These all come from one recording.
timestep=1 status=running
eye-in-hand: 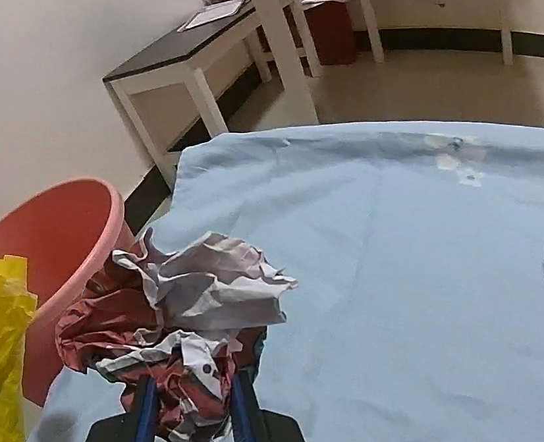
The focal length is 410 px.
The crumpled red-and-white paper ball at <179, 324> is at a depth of 5 inches.
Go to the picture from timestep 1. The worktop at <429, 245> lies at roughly 10 inches from the camera.
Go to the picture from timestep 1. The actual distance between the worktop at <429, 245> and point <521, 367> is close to 4 inches.
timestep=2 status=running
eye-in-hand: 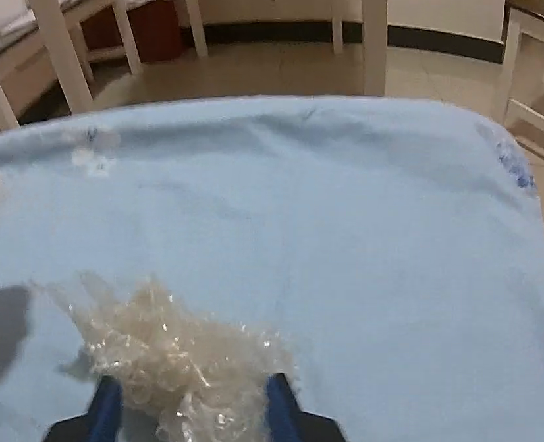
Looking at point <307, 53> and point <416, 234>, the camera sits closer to point <416, 234>.
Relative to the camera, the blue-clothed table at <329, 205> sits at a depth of 8 inches.
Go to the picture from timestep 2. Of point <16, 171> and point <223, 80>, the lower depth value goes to point <16, 171>.
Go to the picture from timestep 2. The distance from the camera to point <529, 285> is 6 inches.
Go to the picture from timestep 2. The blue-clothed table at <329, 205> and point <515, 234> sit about 4 inches from each other.
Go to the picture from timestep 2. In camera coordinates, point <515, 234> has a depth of 7 inches.
